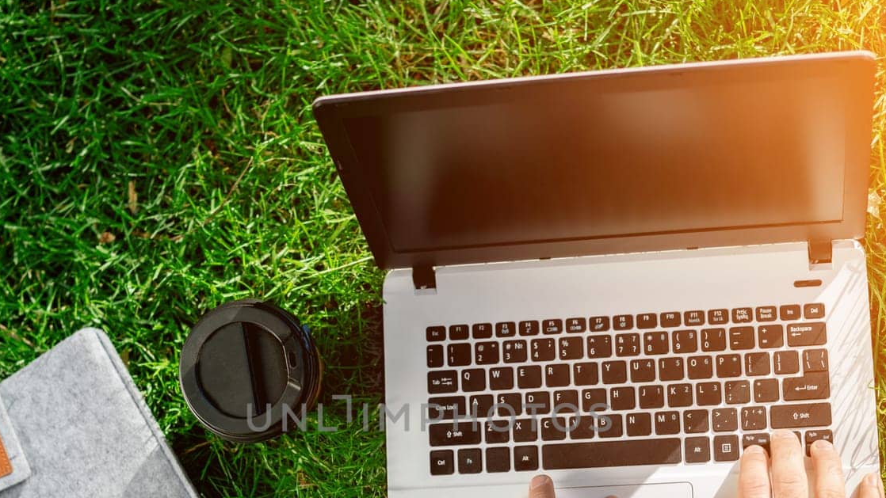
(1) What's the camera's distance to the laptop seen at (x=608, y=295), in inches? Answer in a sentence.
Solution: The laptop seen at (x=608, y=295) lies at roughly 30.9 inches from the camera.
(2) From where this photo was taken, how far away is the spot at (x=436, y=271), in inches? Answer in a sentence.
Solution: Relative to the camera, the spot at (x=436, y=271) sits at a depth of 31.3 inches.
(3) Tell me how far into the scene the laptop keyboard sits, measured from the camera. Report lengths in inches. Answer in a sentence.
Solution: Relative to the camera, the laptop keyboard sits at a depth of 30.6 inches.
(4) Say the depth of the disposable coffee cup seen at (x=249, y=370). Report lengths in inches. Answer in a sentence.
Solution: The scene depth at the disposable coffee cup seen at (x=249, y=370) is 32.4 inches.
